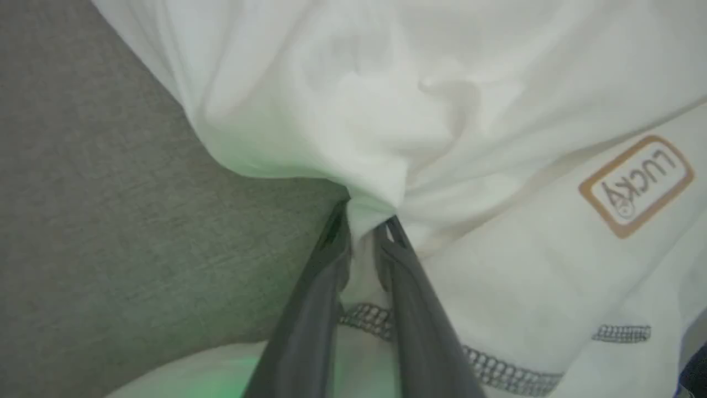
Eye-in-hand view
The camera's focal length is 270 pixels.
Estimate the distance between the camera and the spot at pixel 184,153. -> approximately 8.7 centimeters
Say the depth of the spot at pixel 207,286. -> approximately 8.6 centimeters
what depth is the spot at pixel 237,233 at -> approximately 8.8 centimeters
